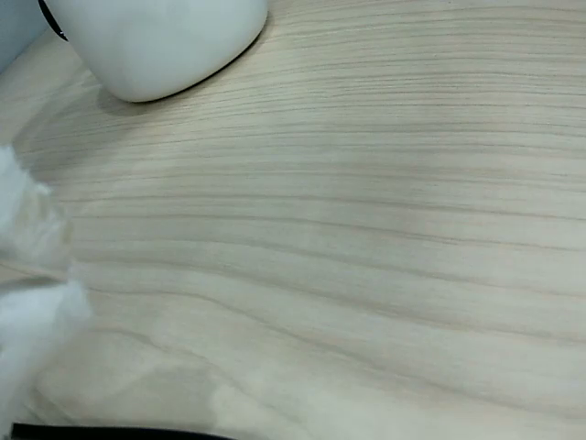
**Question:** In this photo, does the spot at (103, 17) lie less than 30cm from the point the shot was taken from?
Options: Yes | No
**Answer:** Yes

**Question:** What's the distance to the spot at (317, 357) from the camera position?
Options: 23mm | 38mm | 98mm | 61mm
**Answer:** 98mm

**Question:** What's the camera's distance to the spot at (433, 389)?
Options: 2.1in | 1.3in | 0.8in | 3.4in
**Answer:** 3.4in

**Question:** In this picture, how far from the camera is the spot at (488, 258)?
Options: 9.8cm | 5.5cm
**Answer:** 9.8cm

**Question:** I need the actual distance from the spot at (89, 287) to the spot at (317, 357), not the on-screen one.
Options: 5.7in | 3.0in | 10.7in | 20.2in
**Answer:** 3.0in

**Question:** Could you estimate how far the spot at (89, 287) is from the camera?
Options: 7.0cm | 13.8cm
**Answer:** 13.8cm

